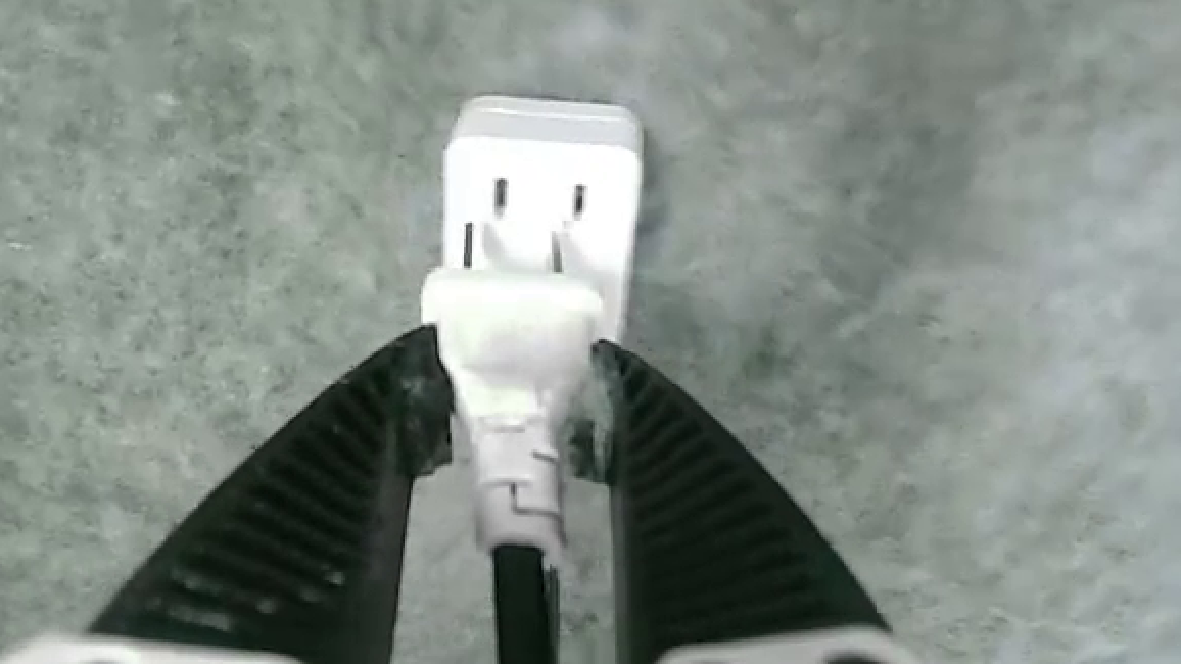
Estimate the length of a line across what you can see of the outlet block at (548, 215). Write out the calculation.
Physical size ≈ 2.9 cm
Opposite edges: (444, 204), (635, 225)
Size in the image = √((635 − 444)² + (225 − 204)²) = 192 px
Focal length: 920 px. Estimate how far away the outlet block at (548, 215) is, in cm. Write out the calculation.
Distance from the camera = focal length × physical size ÷ size in the image = 920 × 2.9 ÷ 192 = 13.9 cm
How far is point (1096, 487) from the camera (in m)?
0.202
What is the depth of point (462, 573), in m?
0.213
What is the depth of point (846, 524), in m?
0.207
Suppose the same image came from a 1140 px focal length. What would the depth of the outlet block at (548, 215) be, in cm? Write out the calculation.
Distance from the camera = focal length × physical size ÷ size in the image = 1140 × 2.9 ÷ 192 = 17.2 cm
